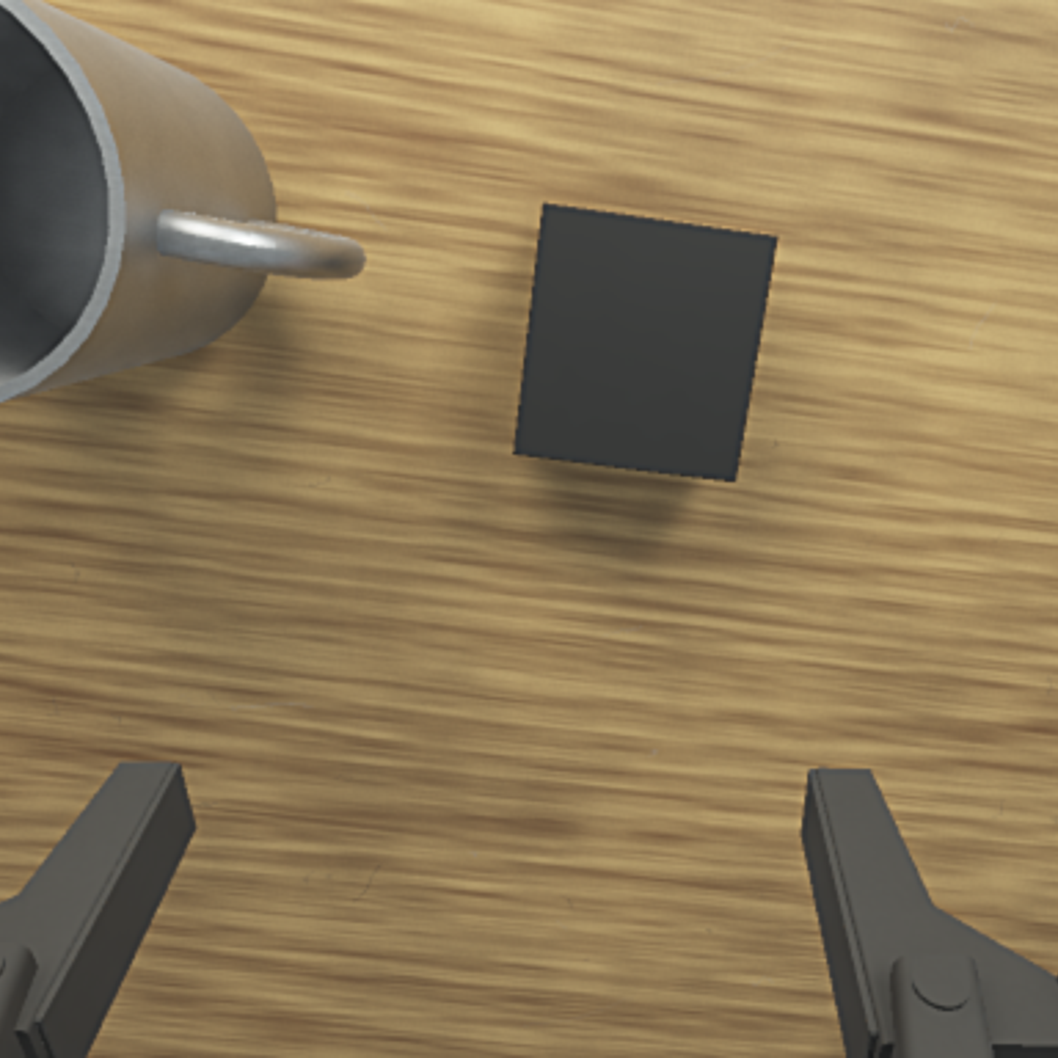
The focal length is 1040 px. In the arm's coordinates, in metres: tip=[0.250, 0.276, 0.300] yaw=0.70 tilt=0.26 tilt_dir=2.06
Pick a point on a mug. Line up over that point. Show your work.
Mug: pixel (39, 208)
Where the gripper would land: (535, 441)
Offset right in the image ≈ -0.144 m
Offset up in the image ≈ 0.071 m
Image right, in the arm's axes = (cos(yaw), sin(yaw)) = (cos(0.70), sin(0.70)) = (0.765, 0.644)
Image up, in the arm's axes = (-sin(yaw), cos(yaw)) = (-0.644, 0.765)
Move = offset right × image right + offset up × image up = -0.144 × (0.765, 0.644) + 0.071 × (-0.644, 0.765) = (-0.156, -0.038) m
Target = tip + move = (0.250, 0.276) + (-0.156, -0.038) = (0.094, 0.238) m
Distance to move = √((-0.156)² + (-0.038)²) = 0.161 m
Lined up already (within 0.02 m)? 0.161 ≥ 0.02, so no
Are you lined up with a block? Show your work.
Block: pixel (643, 343)
Where the gripper would land: (535, 441)
Offset right in the image ≈ 0.030 m
Offset up in the image ≈ 0.035 m
Image right, in the arm's axes = (cos(yaw), sin(yaw)) = (cos(0.70), sin(0.70)) = (0.765, 0.644)
Image up, in the arm's axes = (-sin(yaw), cos(yaw)) = (-0.644, 0.765)
Move = offset right × image right + offset up × image up = 0.030 × (0.765, 0.644) + 0.035 × (-0.644, 0.765) = (0.000, 0.046) m
Target = tip + move = (0.250, 0.276) + (0.000, 0.046) = (0.250, 0.322) m
Distance to move = √(0.000² + 0.046²) = 0.046 m
Lined up (within 0.02 m)? 0.046 ≥ 0.02, so no
